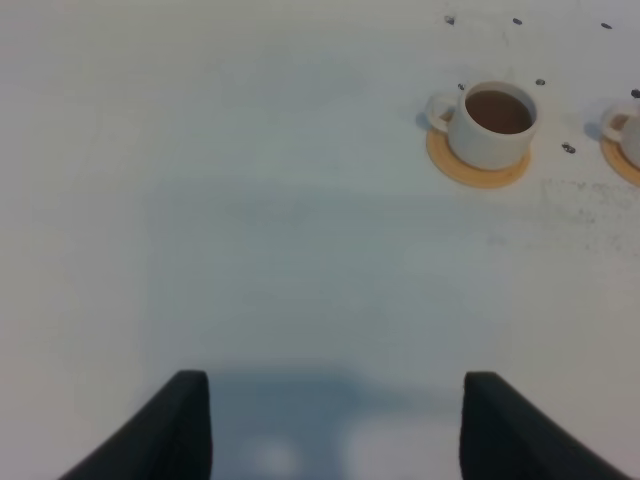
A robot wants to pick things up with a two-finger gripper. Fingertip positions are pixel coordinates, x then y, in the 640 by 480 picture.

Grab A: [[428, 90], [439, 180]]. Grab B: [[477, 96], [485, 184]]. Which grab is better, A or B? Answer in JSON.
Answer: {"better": "B", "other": "slips"}

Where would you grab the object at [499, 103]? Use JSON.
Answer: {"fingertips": [[412, 121], [537, 145]]}

